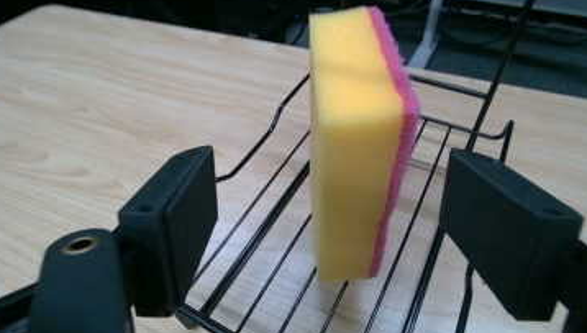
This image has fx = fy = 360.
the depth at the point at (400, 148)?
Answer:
About 109mm
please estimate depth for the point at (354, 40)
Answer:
About 129mm
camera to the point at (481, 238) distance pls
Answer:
About 87mm
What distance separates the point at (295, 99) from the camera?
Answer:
About 340mm
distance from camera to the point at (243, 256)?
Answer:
About 231mm
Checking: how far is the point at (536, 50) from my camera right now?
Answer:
About 1511mm
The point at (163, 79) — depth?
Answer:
About 380mm
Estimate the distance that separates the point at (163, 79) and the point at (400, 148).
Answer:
About 333mm
